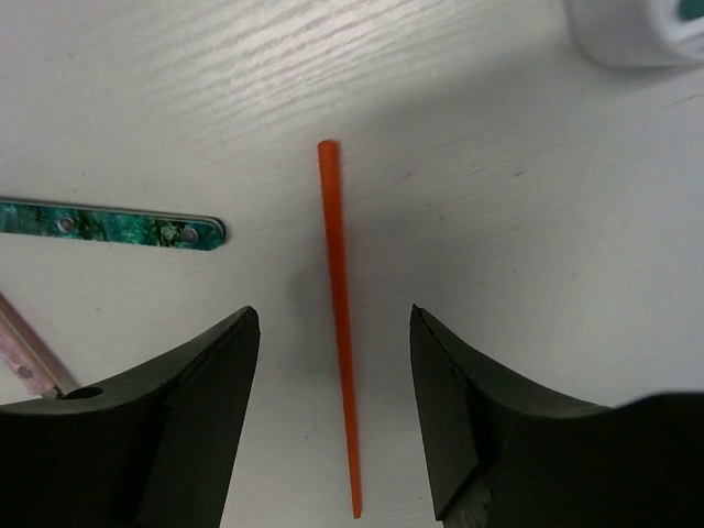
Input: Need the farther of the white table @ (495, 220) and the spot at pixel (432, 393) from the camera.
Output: The white table @ (495, 220) lies farther out.
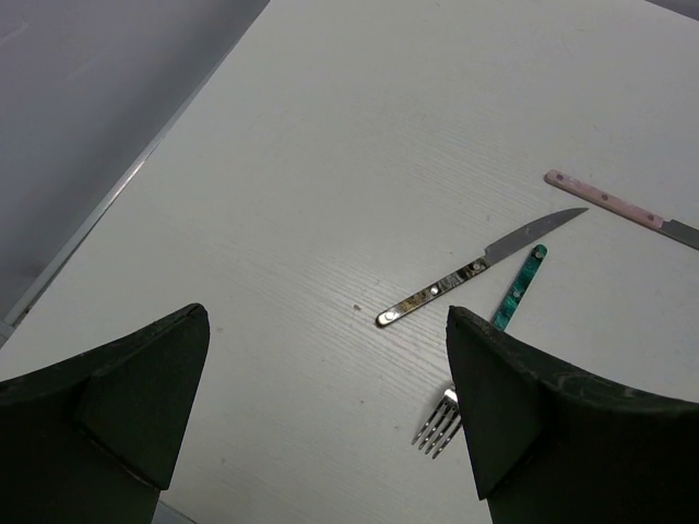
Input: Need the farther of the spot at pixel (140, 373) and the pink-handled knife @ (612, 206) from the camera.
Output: The pink-handled knife @ (612, 206) lies farther out.
